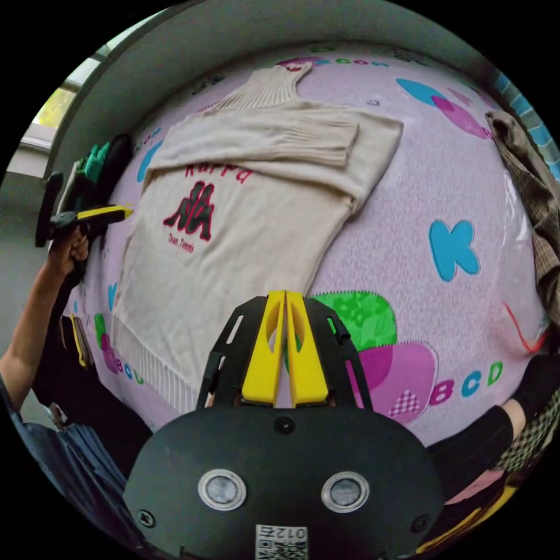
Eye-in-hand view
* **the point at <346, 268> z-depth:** 16.8 centimetres
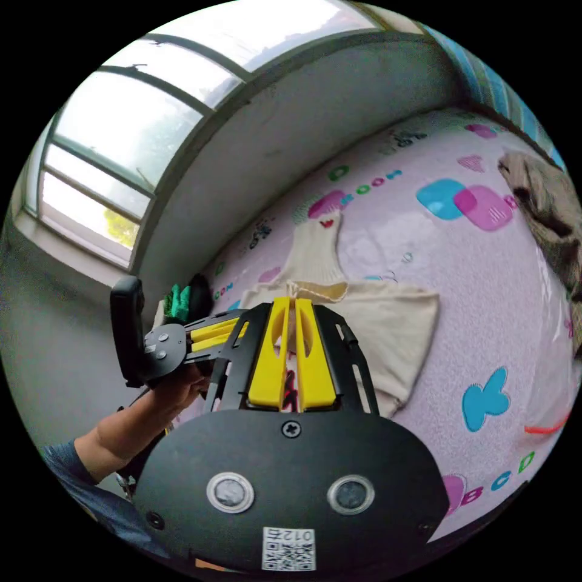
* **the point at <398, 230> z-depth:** 27.3 centimetres
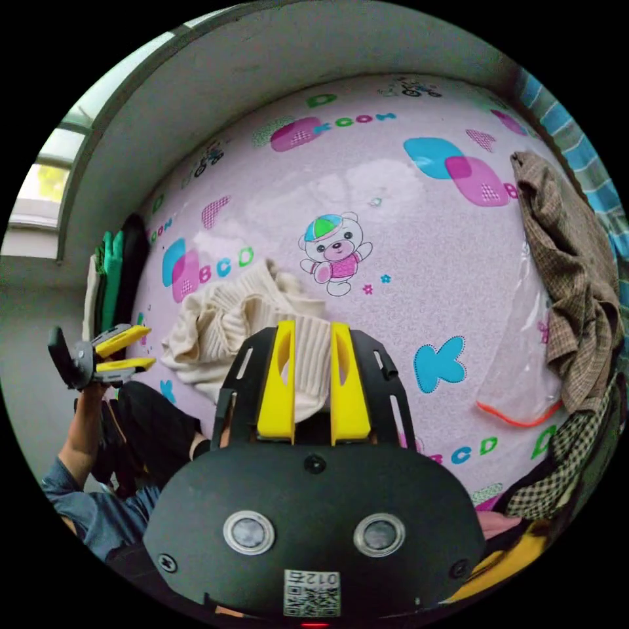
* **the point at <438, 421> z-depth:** 21.4 centimetres
